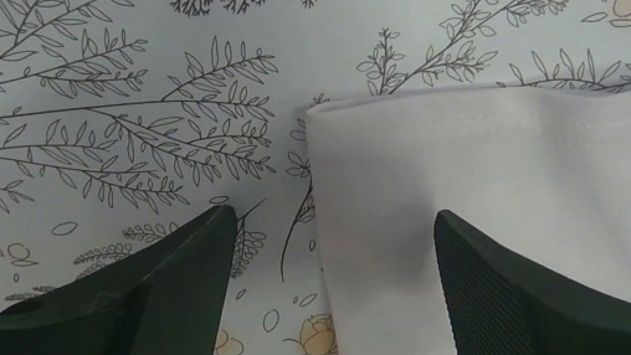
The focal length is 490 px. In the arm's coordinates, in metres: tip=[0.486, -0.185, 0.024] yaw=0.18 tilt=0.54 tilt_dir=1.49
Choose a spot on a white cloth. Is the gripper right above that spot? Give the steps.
White cloth: pixel (614, 189)
Going straight down, the gripper lands at: (328, 209)
Gap right in the picture ≈ 0.099 m
Gap up in the picture ≈ 0.001 m
Picture right, in the arm's axes = (cos(yaw), sin(yaw)) = (cos(0.18), sin(0.18)) = (0.984, 0.179)
Picture up, in the arm's axes = (-sin(yaw), cos(yaw)) = (-0.179, 0.984)
Move = gap right × picture right + gap up × picture up = 0.099 × (0.984, 0.179) + 0.001 × (-0.179, 0.984) = (0.097, 0.019) m
Target = tip + move = (0.486, -0.185) + (0.097, 0.019) = (0.583, -0.166) m
Length of the move = √(0.097² + 0.019²) = 0.099 m
Lined up (within 0.02 m)? 0.099 ≥ 0.02, so no
